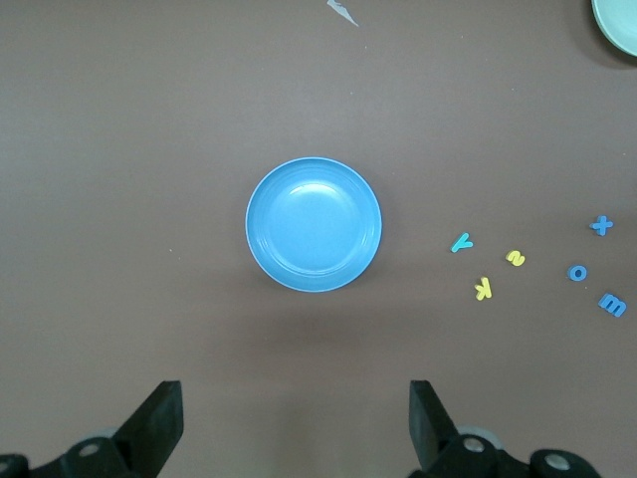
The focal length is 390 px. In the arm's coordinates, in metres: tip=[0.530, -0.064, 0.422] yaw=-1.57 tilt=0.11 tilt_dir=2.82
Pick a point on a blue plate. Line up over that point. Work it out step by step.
Blue plate: pixel (314, 223)
Going straight down, the gripper lands at: (324, 231)
Gap right in the picture ~ -0.015 m
Gap up in the picture ~ 0.012 m
Picture right, in the arm's axes = (cos(yaw), sin(yaw)) = (cos(-1.57), sin(-1.57)) = (0.001, -1.000)
Picture up, in the arm's axes = (-sin(yaw), cos(yaw)) = (1.000, 0.001)
Move = gap right * picture right + gap up * picture up = -0.015 * (0.001, -1.000) + 0.012 * (1.000, 0.001) = (0.012, 0.015) m
Goal = tip + move = (0.530, -0.064) + (0.012, 0.015) = (0.542, -0.049) m
Length of the move = sqrt(0.012**2 + 0.015**2) = 0.019 m
Lined up to begin with (within 0.02 m)? 0.019 < 0.02, so yes
